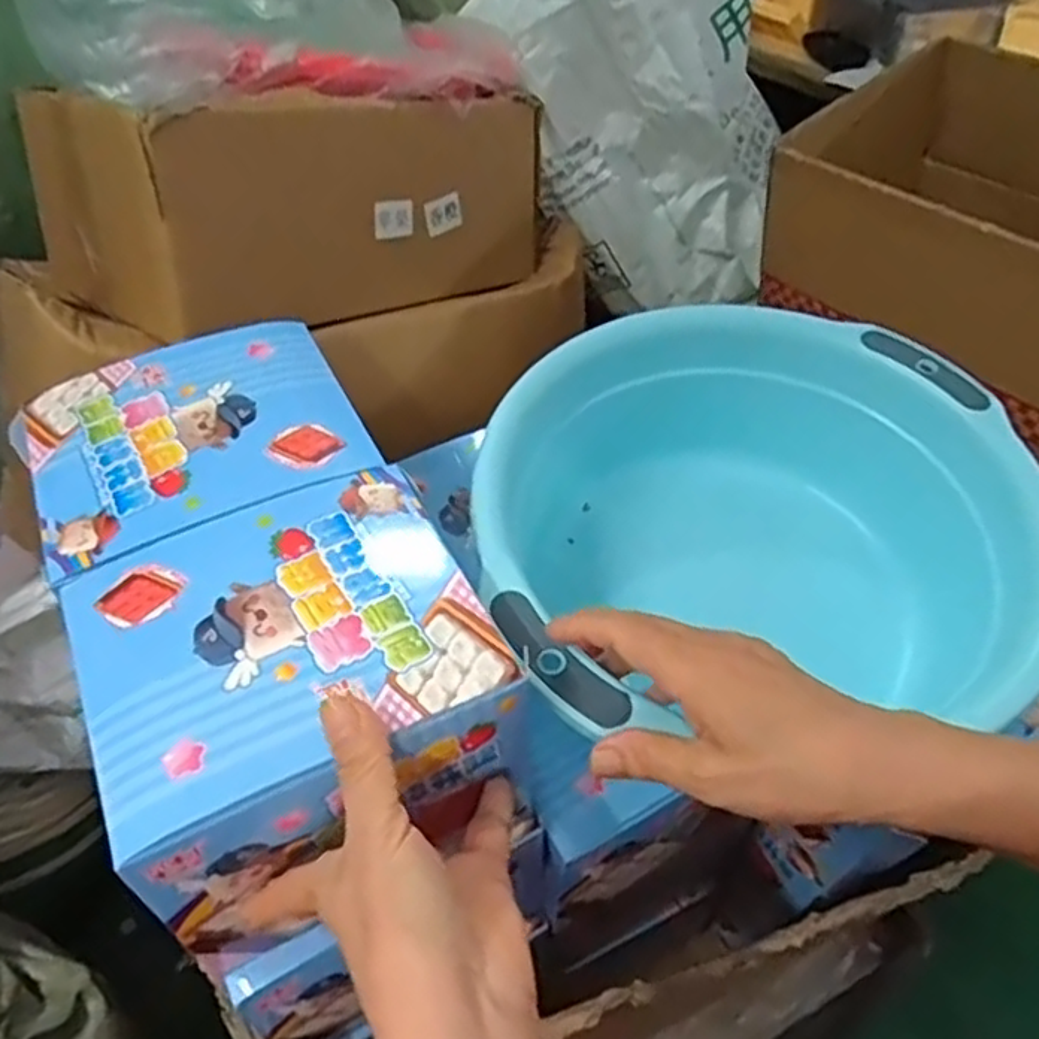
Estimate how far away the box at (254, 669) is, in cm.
38.6
